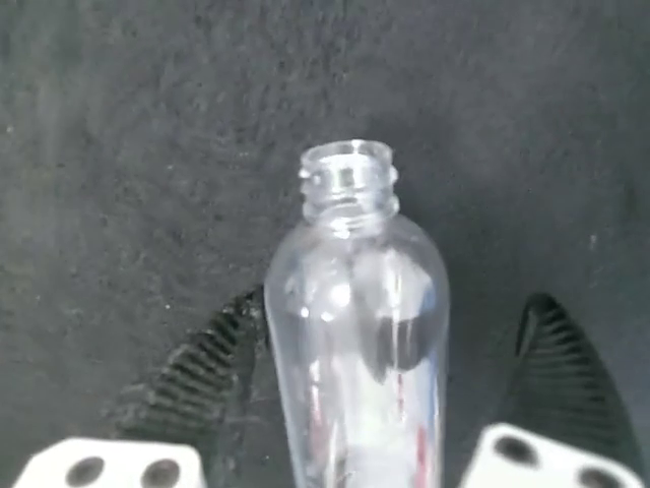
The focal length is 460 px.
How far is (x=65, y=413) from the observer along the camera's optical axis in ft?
0.472

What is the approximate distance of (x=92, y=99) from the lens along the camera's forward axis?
4.18 inches

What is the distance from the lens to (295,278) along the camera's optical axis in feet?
0.372

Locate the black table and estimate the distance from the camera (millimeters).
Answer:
(122, 123), 109 millimeters

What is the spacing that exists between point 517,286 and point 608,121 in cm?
4.8

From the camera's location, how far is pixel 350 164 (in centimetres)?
11.0

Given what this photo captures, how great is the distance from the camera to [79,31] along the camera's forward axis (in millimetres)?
101

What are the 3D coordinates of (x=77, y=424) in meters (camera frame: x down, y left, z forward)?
(0.058, 0.076, 0.146)

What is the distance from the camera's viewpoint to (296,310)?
4.43 inches

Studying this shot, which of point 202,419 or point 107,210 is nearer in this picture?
point 202,419

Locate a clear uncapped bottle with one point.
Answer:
(354,337)

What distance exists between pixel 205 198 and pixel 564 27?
0.302 feet

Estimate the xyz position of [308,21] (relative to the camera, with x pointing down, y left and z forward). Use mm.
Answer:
(-47, 2, 101)

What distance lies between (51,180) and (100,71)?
0.099 feet

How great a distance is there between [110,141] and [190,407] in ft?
0.211

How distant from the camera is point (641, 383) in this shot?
14.5cm

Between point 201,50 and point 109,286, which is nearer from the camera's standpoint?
point 201,50

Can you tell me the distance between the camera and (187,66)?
104 mm

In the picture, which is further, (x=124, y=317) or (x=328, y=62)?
(x=124, y=317)
